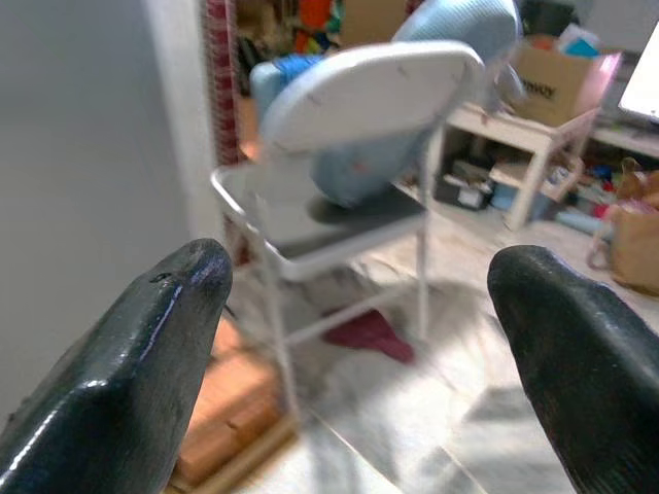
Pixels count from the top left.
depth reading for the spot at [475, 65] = 71.2 centimetres.
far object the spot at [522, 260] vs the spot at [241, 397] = The spot at [241, 397].
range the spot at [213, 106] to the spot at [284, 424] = 75.6 centimetres.
